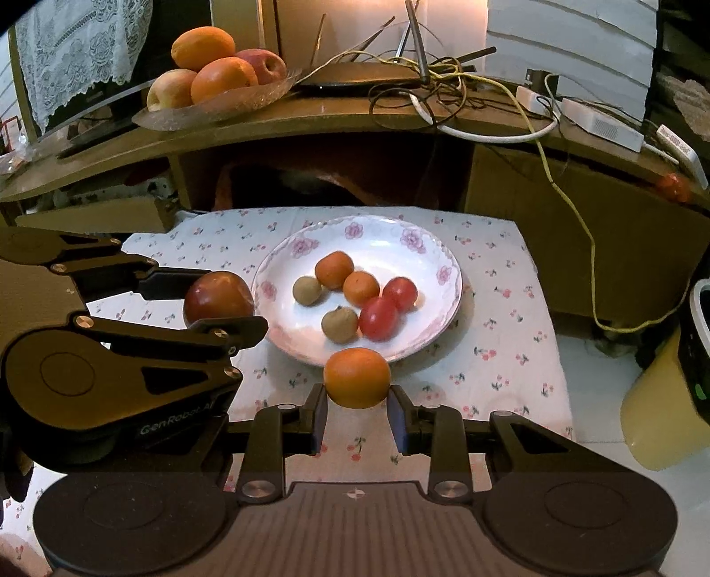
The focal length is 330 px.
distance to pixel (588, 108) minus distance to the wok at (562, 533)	Not in this picture
